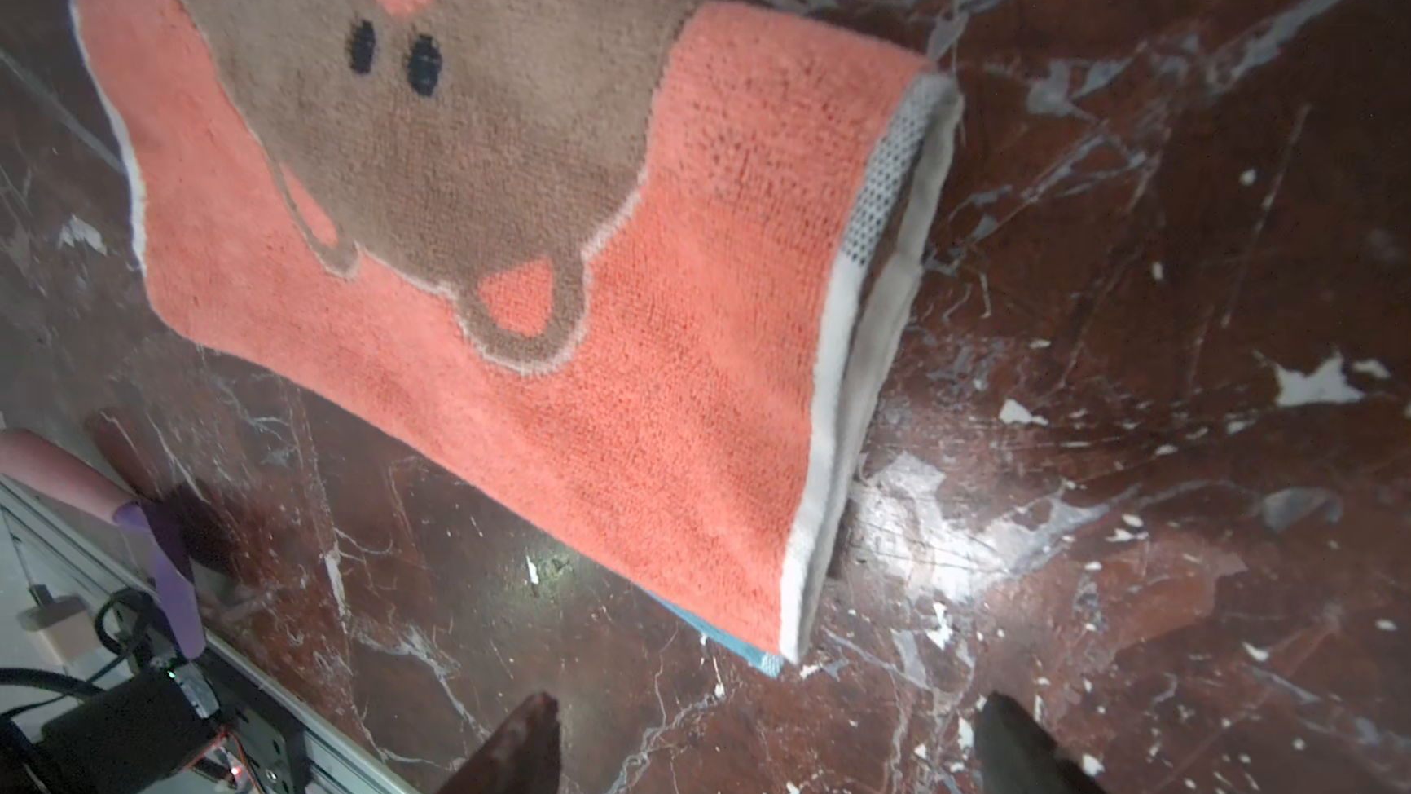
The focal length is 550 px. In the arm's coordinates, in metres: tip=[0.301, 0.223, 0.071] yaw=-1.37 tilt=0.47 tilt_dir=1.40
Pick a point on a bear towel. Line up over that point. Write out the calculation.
Bear towel: pixel (507, 252)
Spot straight below the gripper: (855, 539)
Error right in the picture ≈ -0.081 m
Error up in the picture ≈ 0.070 m
Picture right, in the arm's axes = (cos(yaw), sin(yaw)) = (cos(-1.37), sin(-1.37)) = (0.199, -0.980)
Picture up, in the arm's axes = (-sin(yaw), cos(yaw)) = (0.980, 0.199)
Move = error right * picture right + error up * picture up = -0.081 * (0.199, -0.980) + 0.070 * (0.980, 0.199) = (0.052, 0.093) m
Target = tip + move = (0.301, 0.223) + (0.052, 0.093) = (0.353, 0.316) m
Distance to move = sqrt(0.052^2 + 0.093^2) = 0.107 m
Lined up already (within 0.02 m)? 0.107 >= 0.02, so no
